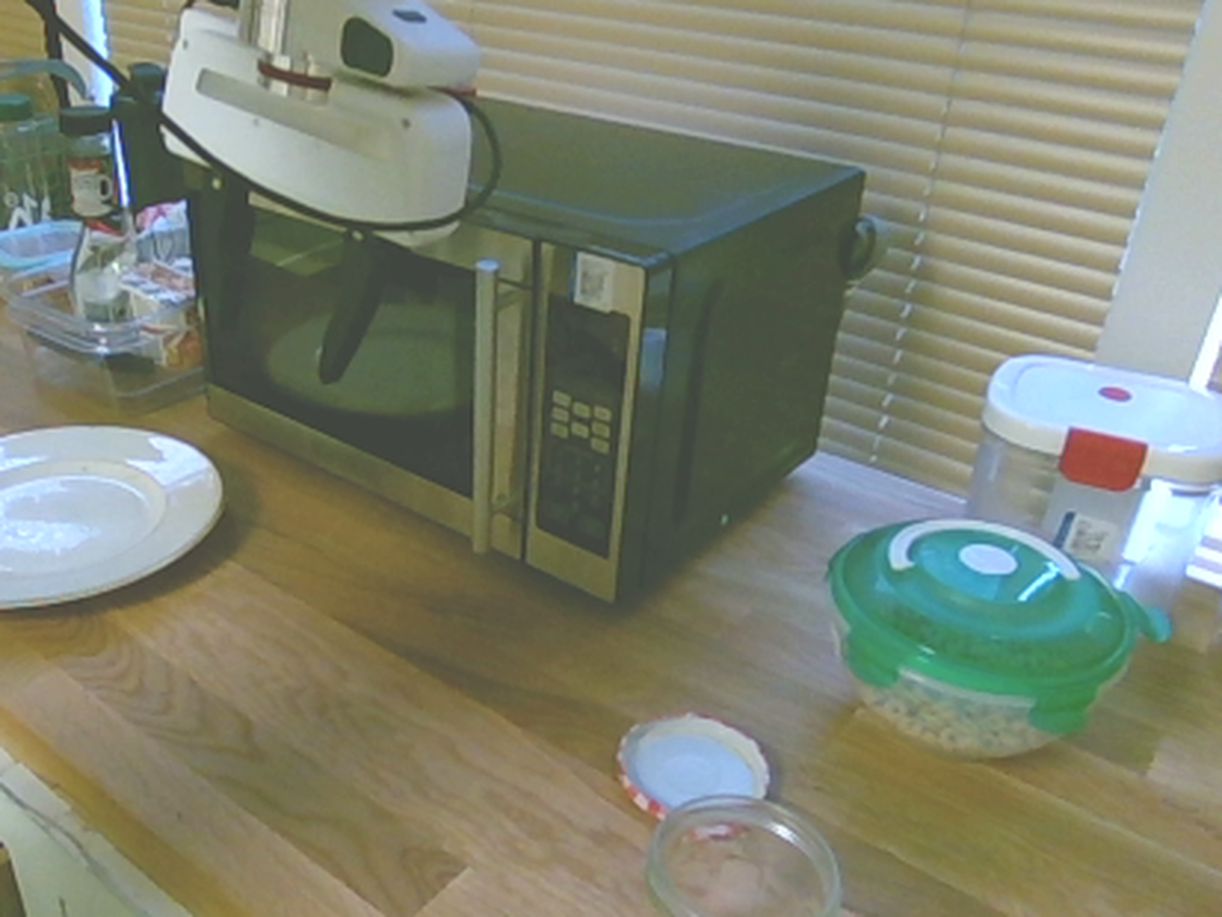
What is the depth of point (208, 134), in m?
0.66
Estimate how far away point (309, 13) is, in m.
0.57
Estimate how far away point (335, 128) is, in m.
0.61
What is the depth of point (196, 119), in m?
0.66
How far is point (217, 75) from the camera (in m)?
0.65
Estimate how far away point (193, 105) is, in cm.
66.2
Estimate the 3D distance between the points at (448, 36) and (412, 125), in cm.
5.4
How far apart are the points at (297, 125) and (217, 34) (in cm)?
7.2
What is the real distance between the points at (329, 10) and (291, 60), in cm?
4.0
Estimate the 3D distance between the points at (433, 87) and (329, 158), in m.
0.07
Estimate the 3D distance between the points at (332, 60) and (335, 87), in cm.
1.4
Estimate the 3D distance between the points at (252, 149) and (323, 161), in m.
0.05
